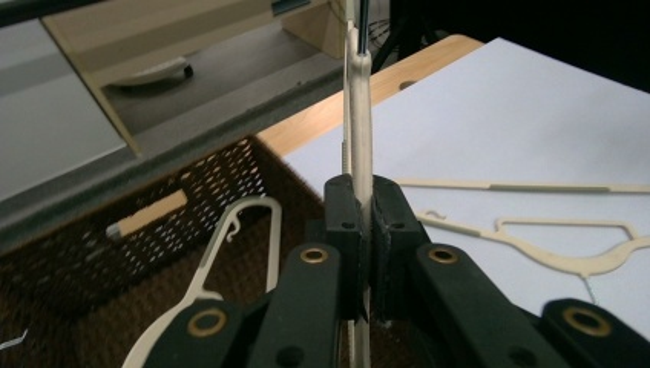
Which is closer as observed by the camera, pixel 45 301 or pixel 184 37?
pixel 45 301

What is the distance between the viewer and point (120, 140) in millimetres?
1341

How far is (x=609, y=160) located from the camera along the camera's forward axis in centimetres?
46.3

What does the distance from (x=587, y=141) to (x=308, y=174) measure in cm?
41.6

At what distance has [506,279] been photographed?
14.15 inches

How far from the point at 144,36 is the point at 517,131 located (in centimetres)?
128.4

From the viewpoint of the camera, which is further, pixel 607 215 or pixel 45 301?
pixel 607 215

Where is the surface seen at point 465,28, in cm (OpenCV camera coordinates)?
(55.6, -62.0, 131.5)

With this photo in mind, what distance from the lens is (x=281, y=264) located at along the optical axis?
38.5 centimetres

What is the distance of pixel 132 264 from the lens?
1.188 feet

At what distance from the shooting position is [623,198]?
1.380 ft

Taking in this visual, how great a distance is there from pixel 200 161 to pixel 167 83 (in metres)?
1.690

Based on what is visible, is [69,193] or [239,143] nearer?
[239,143]

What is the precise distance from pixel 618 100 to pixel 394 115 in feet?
1.218

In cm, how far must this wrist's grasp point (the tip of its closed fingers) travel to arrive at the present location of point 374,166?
39.0

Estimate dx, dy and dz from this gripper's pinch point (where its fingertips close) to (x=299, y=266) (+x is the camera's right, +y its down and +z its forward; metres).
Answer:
(-0.015, 0.009, -0.045)

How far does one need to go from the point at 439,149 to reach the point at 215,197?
1.064ft

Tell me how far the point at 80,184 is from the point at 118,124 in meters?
0.287

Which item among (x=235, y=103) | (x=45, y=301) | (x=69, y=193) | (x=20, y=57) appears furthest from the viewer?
(x=235, y=103)

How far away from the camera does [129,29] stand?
3.873 feet

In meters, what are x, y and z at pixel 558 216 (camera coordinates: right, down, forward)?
(0.288, 0.040, 0.408)

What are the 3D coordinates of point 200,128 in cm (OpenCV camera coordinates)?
(-57.6, -25.8, 152.6)

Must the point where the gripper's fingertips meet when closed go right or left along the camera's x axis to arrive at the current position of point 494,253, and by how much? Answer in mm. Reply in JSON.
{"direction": "right", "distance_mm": 185}

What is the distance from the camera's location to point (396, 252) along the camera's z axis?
0.257 feet

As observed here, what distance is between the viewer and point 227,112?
1588mm

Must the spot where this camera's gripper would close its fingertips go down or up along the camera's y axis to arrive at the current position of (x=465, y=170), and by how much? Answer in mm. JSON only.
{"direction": "up", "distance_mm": 26}

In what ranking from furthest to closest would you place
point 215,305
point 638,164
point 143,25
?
1. point 143,25
2. point 638,164
3. point 215,305
